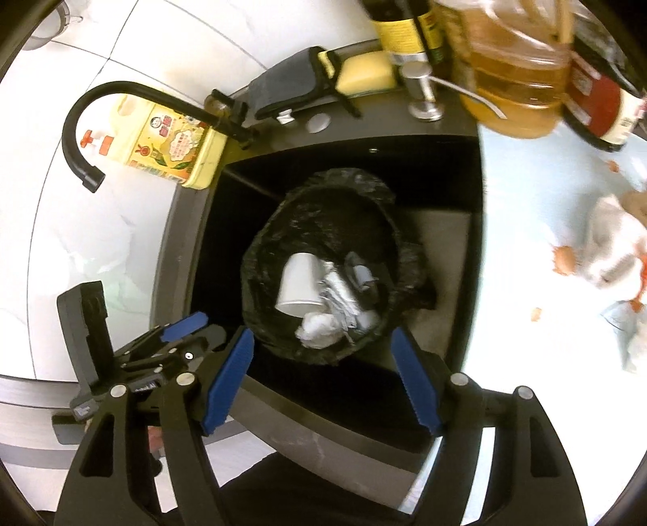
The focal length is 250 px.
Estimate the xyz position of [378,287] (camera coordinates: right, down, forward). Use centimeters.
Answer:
(7.9, 2.5, 33.3)

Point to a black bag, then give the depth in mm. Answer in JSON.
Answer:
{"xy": [336, 190], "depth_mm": 328}

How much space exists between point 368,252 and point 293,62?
0.293 m

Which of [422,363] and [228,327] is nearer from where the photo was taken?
[422,363]

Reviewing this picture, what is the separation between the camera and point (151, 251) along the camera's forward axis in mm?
387

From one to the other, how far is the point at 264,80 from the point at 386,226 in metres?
0.275

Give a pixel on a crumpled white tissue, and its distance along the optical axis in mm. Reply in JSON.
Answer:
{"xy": [318, 332], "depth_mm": 336}

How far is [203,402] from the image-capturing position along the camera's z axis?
6.5 centimetres

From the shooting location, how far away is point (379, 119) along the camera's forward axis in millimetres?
235

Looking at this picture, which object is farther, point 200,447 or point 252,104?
point 252,104

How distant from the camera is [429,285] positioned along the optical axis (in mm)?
274

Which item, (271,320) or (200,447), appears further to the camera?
(271,320)

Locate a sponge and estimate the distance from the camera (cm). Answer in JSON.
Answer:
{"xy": [364, 73], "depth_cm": 22.2}

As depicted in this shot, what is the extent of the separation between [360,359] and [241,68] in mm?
524

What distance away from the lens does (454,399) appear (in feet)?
0.211

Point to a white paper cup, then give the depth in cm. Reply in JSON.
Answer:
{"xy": [299, 283], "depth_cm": 37.3}

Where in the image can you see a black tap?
(125, 88)

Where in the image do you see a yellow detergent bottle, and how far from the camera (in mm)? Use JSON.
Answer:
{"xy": [170, 142], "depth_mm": 309}

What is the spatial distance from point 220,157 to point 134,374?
0.386 meters

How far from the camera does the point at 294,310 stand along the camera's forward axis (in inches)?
14.50

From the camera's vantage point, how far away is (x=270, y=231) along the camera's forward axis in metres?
0.385

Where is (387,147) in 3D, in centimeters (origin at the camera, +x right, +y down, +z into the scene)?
(7.5, -13.4, 24.6)

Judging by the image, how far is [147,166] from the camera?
0.299 m
